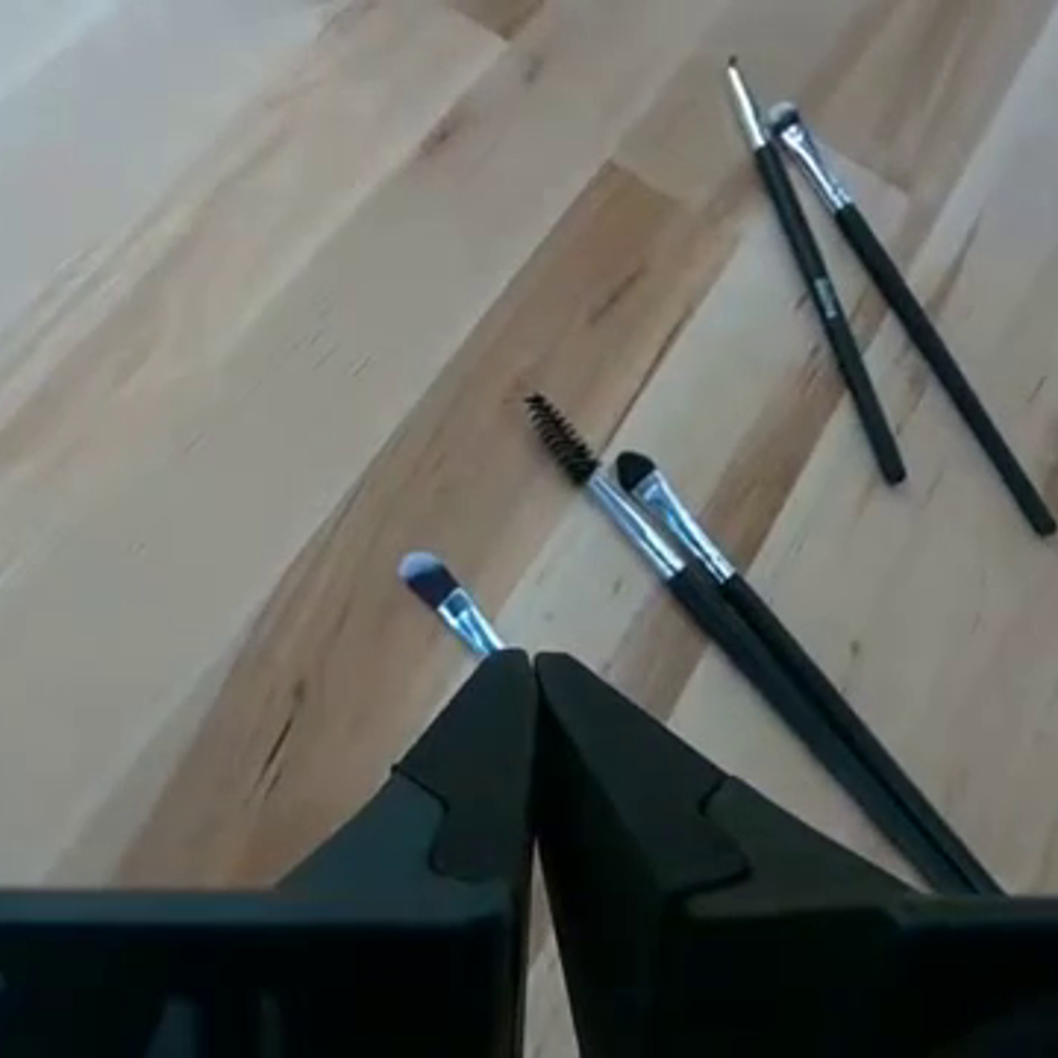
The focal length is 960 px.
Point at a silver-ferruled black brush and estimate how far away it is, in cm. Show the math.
Pixel: (786, 121)
Edges: (774, 106), (1053, 531)
Apparent size = √((1053 - 774)² + (531 - 106)²) = 508 px
Real size ≈ 14.3 cm
Depth = focal length · real size / apparent size = 960 · 14.3 / 508 = 27.0 cm
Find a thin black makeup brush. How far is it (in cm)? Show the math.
Pixel: (689, 577)
Edges: (530, 401), (920, 844)
Apparent size = √((920 - 530)² + (844 - 401)²) = 590 px
Real size ≈ 13.1 cm
Depth = focal length · real size / apparent size = 960 · 13.1 / 590 = 21.3 cm
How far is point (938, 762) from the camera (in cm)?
21.5
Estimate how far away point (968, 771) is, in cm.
21.6
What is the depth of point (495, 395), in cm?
23.2
